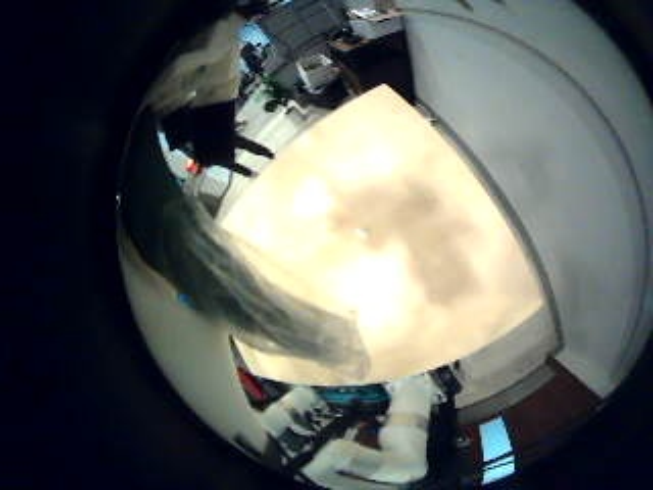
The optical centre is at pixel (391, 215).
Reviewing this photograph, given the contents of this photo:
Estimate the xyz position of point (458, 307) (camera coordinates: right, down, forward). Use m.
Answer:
(0.132, 0.182, 0.263)

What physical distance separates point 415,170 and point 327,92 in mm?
1653

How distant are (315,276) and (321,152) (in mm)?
346

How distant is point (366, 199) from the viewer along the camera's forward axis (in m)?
0.348

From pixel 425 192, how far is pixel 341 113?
0.382m

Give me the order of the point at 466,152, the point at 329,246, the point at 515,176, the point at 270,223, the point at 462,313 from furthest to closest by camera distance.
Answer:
the point at 466,152, the point at 515,176, the point at 270,223, the point at 329,246, the point at 462,313

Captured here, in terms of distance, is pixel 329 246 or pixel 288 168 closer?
pixel 329 246

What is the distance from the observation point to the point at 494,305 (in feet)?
0.807

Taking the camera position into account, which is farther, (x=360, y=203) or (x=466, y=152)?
(x=466, y=152)

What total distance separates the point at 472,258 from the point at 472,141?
3.012 feet

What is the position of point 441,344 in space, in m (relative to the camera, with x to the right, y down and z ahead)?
(0.105, 0.269, 0.252)

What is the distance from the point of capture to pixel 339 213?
0.355 metres

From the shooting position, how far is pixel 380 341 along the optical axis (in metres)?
0.278

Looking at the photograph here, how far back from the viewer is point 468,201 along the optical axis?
298 mm

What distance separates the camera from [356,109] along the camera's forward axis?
1.363ft

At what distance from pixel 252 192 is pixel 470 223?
0.733m

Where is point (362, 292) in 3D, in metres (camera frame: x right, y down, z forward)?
(-0.065, 0.168, 0.308)

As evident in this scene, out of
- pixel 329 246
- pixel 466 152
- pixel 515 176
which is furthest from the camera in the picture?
pixel 466 152

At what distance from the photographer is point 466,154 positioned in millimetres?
1044

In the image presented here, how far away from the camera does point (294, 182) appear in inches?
16.08

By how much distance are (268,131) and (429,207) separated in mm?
2732

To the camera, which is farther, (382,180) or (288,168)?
(288,168)

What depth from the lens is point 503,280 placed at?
25.2 centimetres
